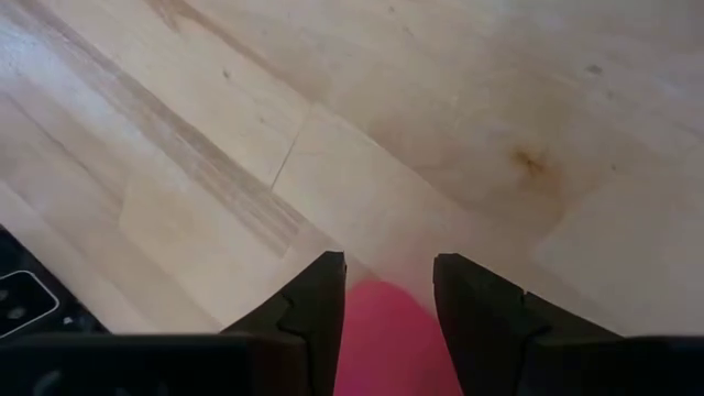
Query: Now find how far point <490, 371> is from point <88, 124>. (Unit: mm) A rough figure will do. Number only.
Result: 251
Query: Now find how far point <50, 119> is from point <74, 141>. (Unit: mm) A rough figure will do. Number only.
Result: 24
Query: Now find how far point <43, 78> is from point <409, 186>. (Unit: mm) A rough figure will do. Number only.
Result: 239
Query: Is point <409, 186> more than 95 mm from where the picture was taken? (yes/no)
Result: yes
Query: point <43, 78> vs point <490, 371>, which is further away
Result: point <43, 78>
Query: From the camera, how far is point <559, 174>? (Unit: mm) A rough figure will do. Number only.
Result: 118
